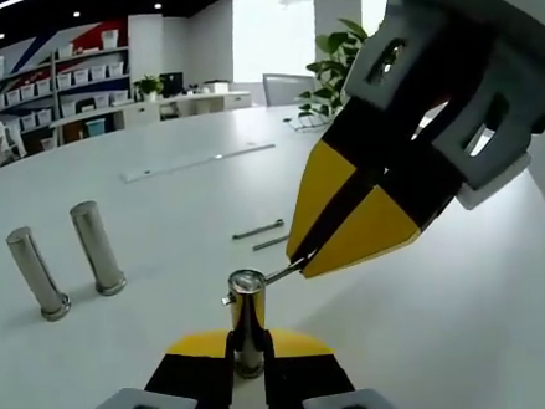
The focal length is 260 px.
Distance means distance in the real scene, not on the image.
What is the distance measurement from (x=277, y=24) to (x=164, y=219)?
12.804 ft

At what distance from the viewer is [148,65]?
4.318m

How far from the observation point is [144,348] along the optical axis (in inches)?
4.70

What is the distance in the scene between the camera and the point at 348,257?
0.090 metres

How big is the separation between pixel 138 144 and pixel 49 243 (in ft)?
1.439

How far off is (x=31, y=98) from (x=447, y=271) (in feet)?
17.927

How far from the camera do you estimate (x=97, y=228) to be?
0.139 m

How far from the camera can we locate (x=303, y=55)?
3.026m

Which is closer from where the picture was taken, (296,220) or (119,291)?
(296,220)

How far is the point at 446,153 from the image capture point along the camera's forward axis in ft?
0.233

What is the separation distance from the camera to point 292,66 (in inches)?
127.39

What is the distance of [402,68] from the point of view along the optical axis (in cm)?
8.1

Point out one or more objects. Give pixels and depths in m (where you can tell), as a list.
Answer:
- upright metal pin (247, 306): 0.091 m
- cotter pin (284, 271)

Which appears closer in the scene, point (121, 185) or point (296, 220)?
point (296, 220)

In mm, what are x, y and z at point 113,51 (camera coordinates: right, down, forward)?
(-2925, -3001, 3722)

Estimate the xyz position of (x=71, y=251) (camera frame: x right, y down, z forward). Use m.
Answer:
(-0.187, 0.043, 0.190)

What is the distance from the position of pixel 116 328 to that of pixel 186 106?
4127 millimetres

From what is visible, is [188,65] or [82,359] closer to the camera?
[82,359]
